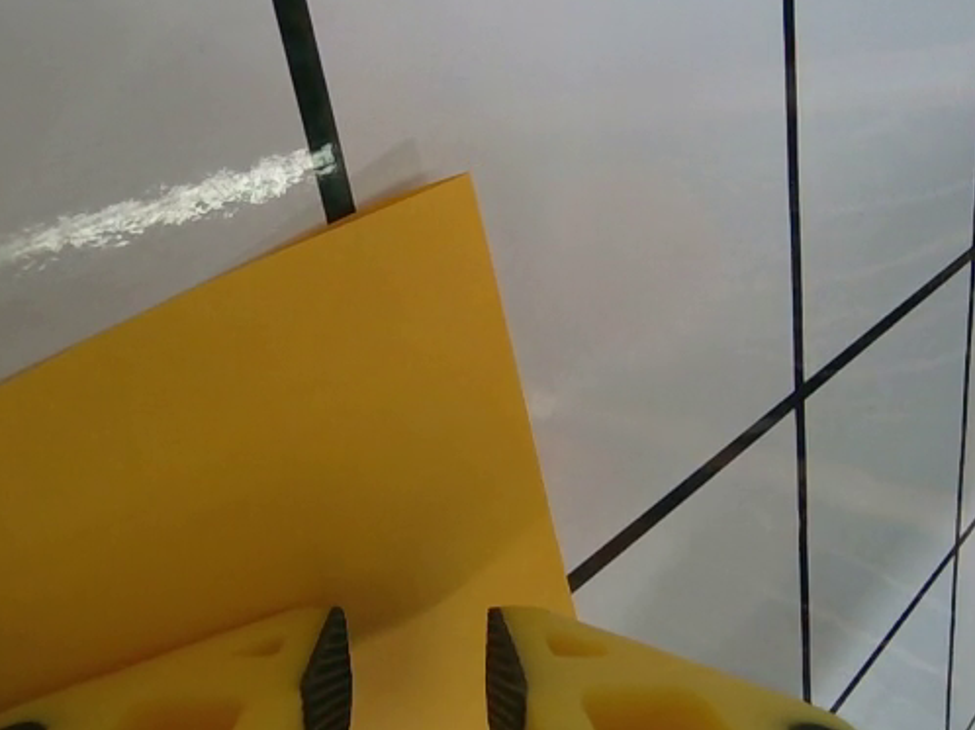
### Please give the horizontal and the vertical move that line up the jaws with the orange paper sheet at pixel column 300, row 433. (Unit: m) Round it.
left 0.01, up 0.03

